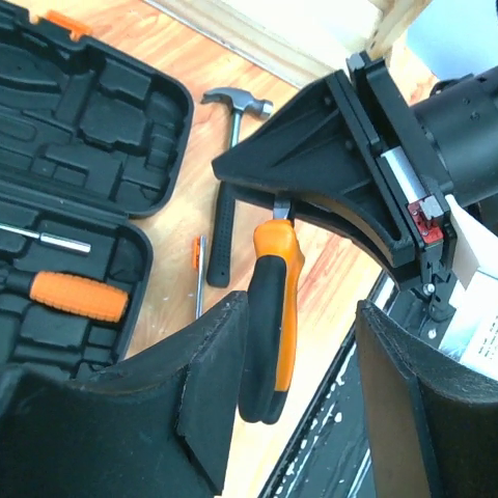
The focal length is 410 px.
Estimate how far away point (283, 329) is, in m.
0.186
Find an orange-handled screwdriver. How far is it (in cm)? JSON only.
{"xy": [73, 295], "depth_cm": 28.4}
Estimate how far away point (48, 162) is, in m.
0.312
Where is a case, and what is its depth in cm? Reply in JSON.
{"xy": [78, 130], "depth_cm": 33.0}
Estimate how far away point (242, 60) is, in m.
0.459
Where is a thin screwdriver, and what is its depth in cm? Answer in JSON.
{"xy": [50, 239], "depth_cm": 29.5}
